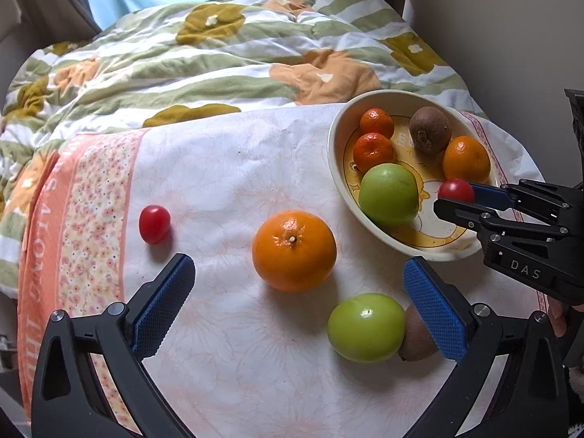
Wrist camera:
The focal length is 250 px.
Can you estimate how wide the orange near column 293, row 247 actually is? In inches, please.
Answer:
2.3 in
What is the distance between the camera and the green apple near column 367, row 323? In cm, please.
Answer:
13.5 cm
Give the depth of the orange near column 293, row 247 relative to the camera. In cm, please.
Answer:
15.6 cm
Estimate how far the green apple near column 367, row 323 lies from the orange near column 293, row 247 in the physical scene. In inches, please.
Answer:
2.7 in
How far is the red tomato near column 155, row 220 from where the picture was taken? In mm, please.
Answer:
186 mm
